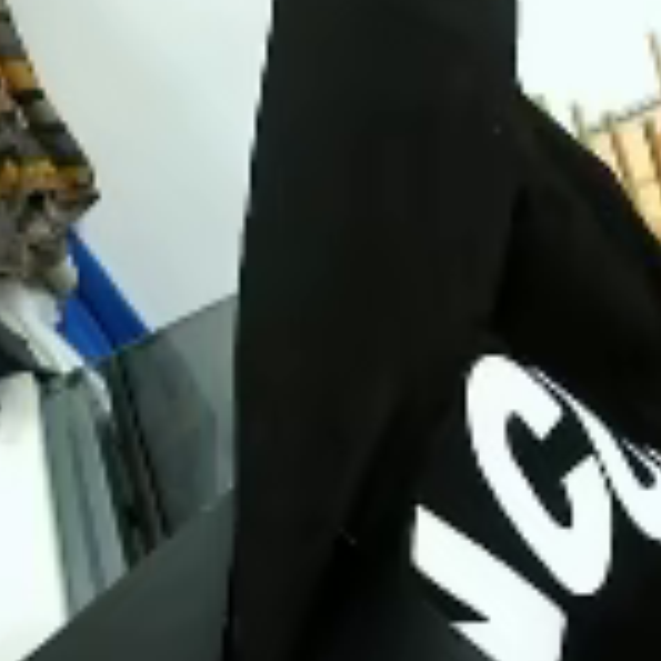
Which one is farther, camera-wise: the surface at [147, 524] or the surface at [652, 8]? surface at [652, 8]
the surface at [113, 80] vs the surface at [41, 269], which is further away surface at [113, 80]
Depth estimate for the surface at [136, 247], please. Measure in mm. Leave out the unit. 1462
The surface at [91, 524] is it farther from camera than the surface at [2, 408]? no
